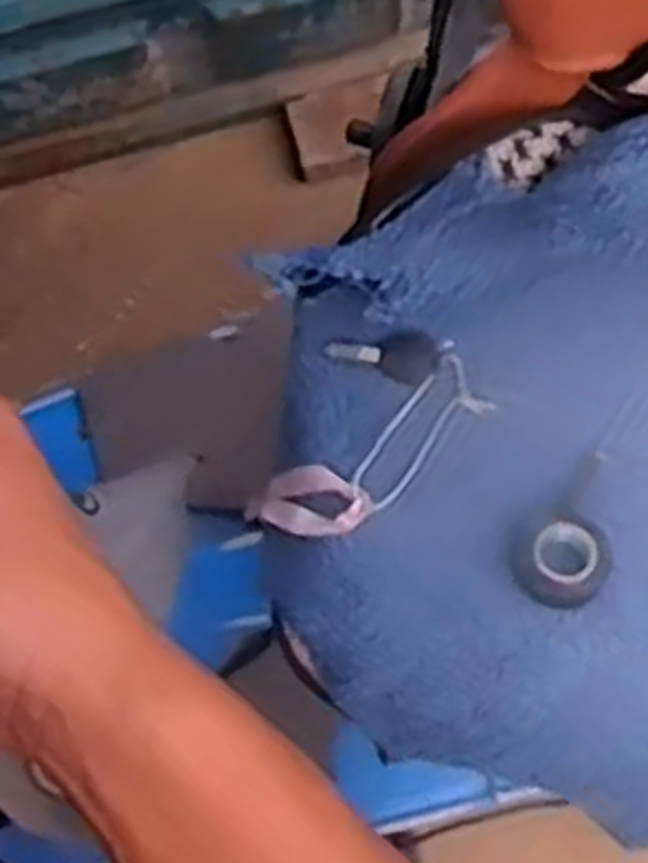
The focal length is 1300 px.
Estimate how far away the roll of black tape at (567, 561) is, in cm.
81.8
